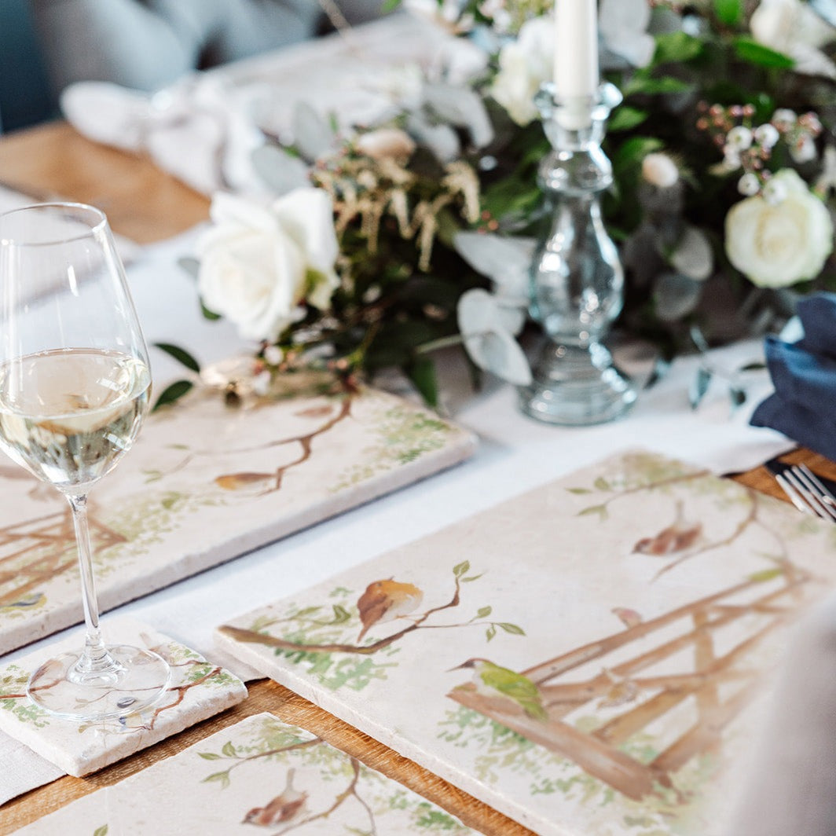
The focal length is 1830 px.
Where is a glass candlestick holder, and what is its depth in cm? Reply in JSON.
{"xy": [575, 269], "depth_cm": 108.2}
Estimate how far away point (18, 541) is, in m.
0.979
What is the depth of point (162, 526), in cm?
99.0
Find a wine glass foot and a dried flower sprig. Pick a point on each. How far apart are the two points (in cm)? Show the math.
Wine glass foot: pixel (100, 684), depth ≈ 85.8 cm
Dried flower sprig: pixel (757, 142), depth ≈ 113.6 cm
Difference in the image plane ≈ 46.6 cm
Depth difference = 113.6 - 85.8 = 27.8 cm
Total distance = √(difference in the image plane² + depth difference²) = √(46.6² + 27.8²) = 54.3 cm
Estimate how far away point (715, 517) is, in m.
0.976
